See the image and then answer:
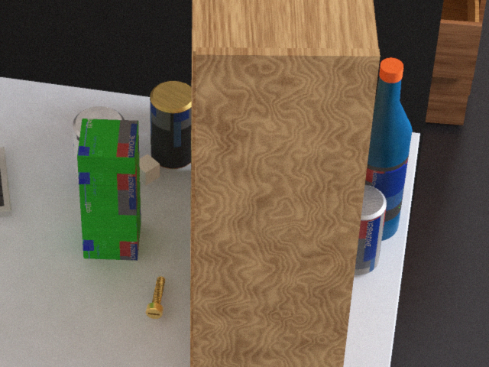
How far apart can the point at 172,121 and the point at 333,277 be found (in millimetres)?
480

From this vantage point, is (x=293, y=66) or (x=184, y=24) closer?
(x=293, y=66)

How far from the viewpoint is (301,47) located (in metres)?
1.713

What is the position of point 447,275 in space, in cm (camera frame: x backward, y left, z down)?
(-331.7, -40.8, 18.5)

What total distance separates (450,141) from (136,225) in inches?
58.05

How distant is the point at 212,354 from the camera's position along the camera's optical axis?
206.3cm

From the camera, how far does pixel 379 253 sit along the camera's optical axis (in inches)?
89.75

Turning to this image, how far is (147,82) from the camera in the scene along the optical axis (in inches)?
113.70

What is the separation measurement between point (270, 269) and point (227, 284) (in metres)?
0.058

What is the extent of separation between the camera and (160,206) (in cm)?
236.6

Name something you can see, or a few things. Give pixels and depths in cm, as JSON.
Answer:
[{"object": "block", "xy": [148, 170], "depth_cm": 237.8}, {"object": "can", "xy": [171, 124], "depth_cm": 234.7}]

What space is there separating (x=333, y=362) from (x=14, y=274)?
47.9 cm

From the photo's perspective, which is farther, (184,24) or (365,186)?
(184,24)

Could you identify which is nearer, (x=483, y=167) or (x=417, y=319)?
(x=417, y=319)

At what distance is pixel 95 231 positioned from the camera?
2.252 metres

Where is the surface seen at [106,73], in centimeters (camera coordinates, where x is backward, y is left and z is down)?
(-289.0, 24.2, -19.2)

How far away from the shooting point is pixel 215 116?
176.4 cm

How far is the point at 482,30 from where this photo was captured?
3839mm
